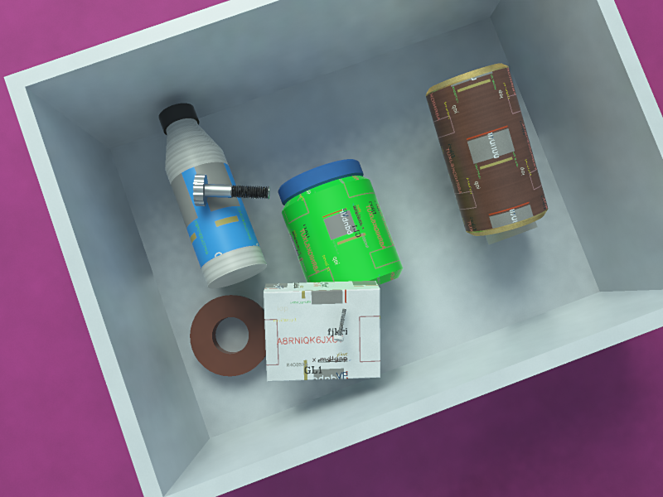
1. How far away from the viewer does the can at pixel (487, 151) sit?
46.0 cm.
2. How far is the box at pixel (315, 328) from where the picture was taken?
45.9 cm.
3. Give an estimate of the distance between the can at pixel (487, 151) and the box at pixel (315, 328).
18.4 cm.
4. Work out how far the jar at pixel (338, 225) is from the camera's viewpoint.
48.8 cm.
